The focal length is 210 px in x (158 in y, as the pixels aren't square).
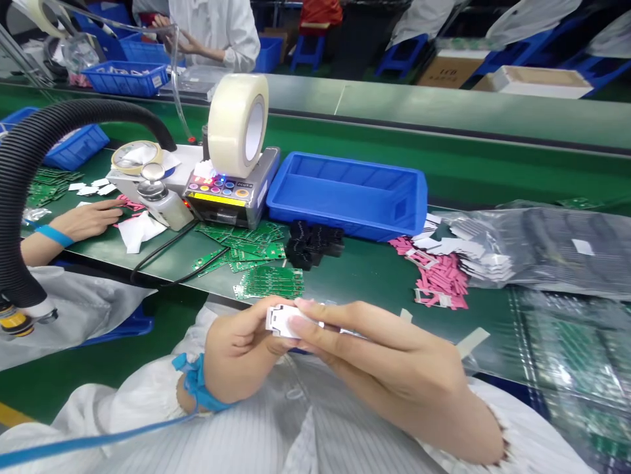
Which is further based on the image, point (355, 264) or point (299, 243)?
point (355, 264)

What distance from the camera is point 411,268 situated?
435mm

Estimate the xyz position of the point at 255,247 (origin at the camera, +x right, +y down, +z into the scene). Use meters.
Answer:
(-0.099, 0.025, 0.345)

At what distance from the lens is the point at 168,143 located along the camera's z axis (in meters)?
0.29

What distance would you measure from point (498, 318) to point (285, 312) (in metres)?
0.41

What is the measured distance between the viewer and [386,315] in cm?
15.3

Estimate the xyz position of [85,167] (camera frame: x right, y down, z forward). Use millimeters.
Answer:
(-559, -235, 346)

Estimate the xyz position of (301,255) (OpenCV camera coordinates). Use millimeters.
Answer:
(-24, 42, 357)

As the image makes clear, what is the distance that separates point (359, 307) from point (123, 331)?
3.516 feet

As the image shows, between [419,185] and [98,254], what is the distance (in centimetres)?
60.3

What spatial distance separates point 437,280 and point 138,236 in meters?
0.52

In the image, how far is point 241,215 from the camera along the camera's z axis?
29.6 centimetres

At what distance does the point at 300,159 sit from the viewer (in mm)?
427

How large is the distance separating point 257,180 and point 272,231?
13.8 cm

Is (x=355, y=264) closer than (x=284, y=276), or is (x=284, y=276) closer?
(x=284, y=276)

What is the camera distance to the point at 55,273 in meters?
0.23

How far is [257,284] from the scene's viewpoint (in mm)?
320

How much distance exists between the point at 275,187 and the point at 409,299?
1.071 feet

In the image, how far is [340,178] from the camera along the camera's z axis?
47.2 cm

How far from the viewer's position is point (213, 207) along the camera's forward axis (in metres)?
0.28
